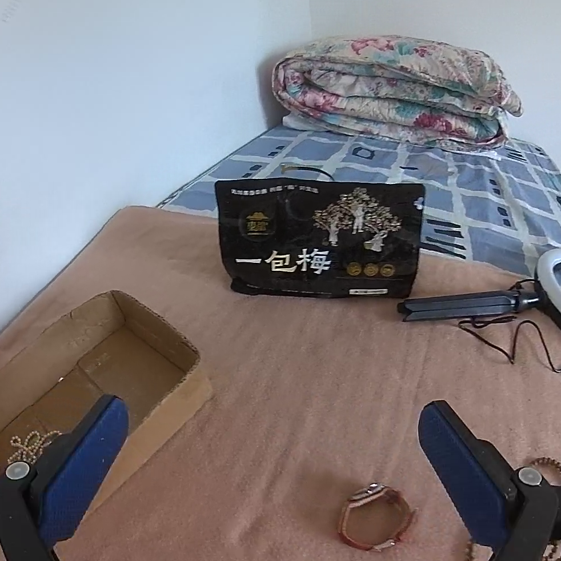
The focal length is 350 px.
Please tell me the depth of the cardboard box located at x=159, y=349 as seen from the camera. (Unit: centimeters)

37.4 cm

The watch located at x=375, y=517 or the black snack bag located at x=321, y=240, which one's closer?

The watch

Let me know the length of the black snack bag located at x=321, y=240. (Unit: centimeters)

23.4 cm

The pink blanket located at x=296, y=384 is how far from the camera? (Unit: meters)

0.346 m

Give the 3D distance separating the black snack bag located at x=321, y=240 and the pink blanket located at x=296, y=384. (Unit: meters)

0.164 m

